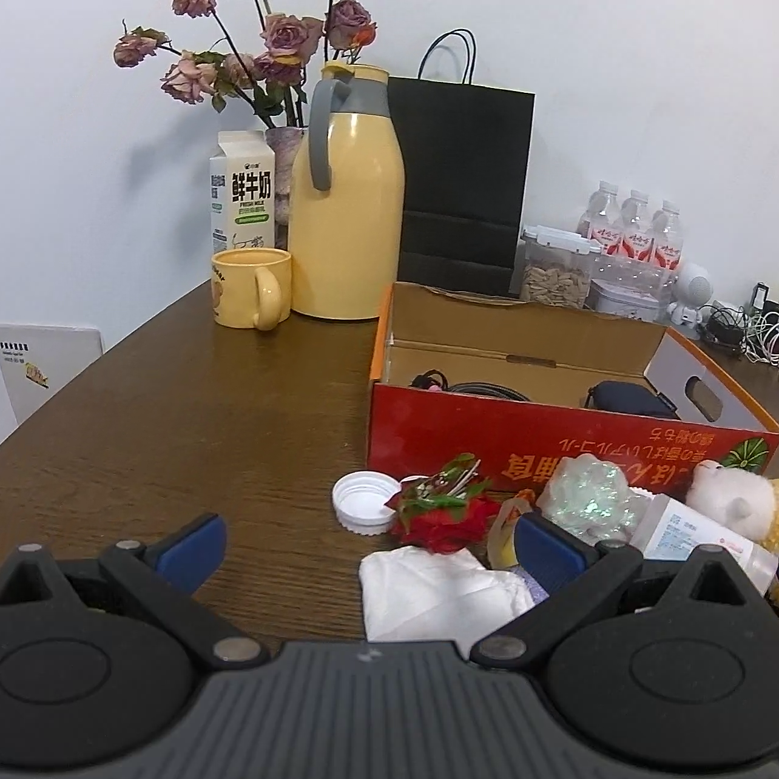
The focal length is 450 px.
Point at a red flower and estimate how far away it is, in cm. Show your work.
Position in the image: (433, 529)
Edge pixels: (402, 542), (492, 516)
Apparent span = sqrt((492 - 402)**2 + (542 - 516)**2) = 94 px
Actual span ~ 4.8 cm
Depth = focal length * actual span / apparent span = 450 * 4.8 / 94 = 23.0 cm
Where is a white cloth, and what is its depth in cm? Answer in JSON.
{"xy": [420, 595], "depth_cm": 19.6}
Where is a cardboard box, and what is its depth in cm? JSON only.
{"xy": [544, 352], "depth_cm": 46.2}
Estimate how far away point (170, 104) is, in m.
0.620
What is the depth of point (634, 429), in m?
0.246
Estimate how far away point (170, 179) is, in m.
0.693
